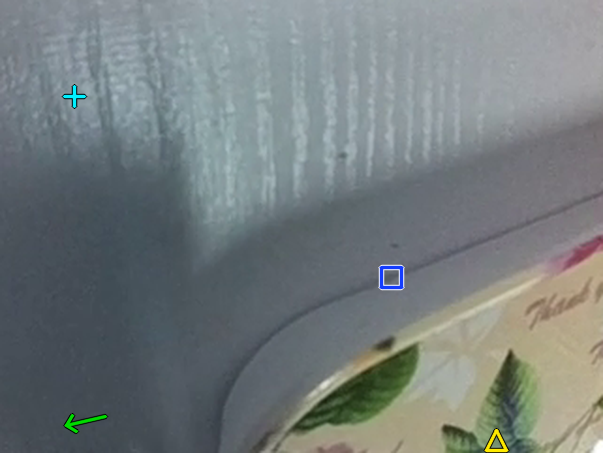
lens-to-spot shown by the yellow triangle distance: 0.110 m
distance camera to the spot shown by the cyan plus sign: 0.055 m
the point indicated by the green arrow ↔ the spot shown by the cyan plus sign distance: 0.039 m
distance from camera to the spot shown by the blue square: 0.083 m
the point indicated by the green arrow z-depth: 0.070 m
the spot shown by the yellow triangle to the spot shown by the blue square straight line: 0.049 m
